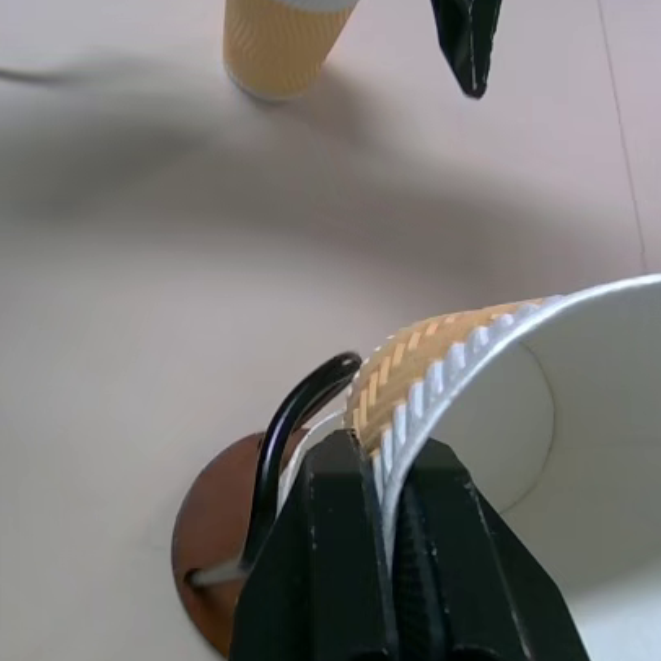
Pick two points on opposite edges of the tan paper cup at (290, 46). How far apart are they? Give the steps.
Actual size ~ 5.4 cm
Edges: (223, 46), (331, 46)
Apparent size = 331 - 223 = 108 px
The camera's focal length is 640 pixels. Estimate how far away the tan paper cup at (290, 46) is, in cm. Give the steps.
Distance from the camera = focal length * actual size / apparent size = 640 * 5.4 / 108 = 32.0 cm
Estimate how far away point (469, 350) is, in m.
0.073
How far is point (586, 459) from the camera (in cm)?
13.6
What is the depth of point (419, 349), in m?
0.085
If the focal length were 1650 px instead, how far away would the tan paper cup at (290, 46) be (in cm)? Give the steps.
Distance from the camera = focal length * actual size / apparent size = 1650 * 5.4 / 108 = 82.5 cm
